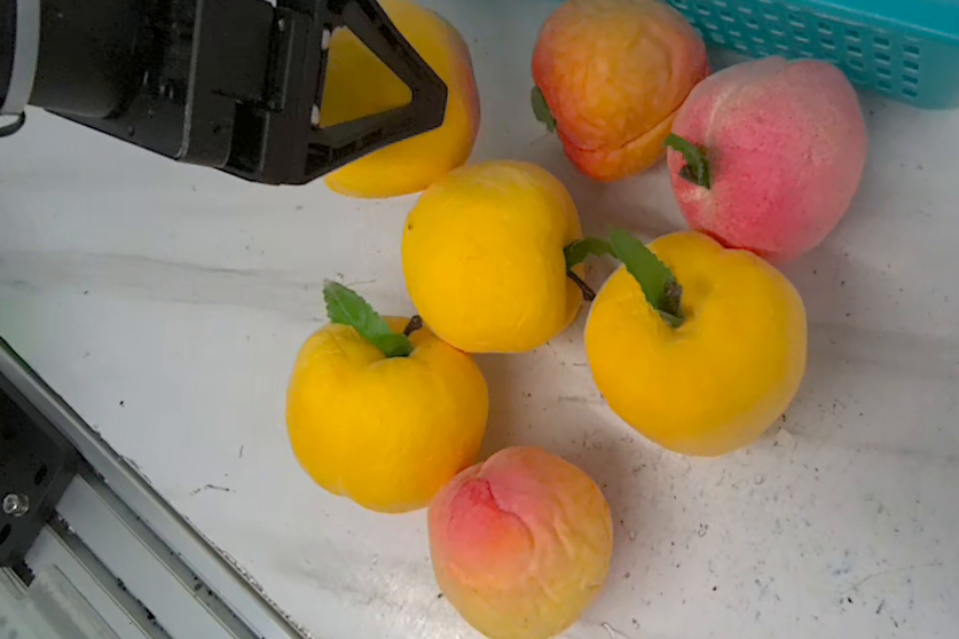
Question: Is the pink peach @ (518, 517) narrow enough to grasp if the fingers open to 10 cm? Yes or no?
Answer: Yes

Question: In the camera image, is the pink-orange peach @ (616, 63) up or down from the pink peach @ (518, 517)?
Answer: Up

